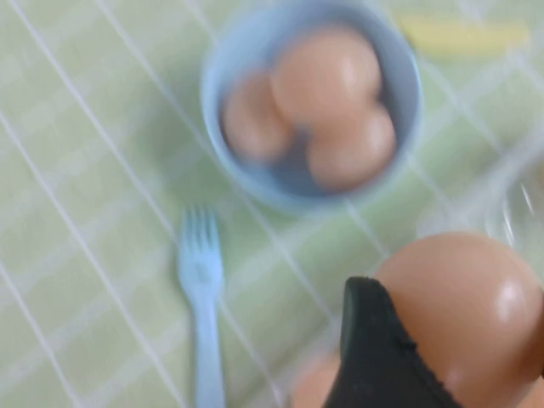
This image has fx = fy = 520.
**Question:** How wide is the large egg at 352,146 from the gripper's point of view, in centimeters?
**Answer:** 5.1 cm

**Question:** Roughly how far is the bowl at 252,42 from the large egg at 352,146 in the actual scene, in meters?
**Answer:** 0.087 m

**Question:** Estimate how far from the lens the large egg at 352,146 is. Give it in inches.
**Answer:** 10.9 in

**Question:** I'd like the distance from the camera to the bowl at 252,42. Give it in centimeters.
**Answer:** 30.2 cm

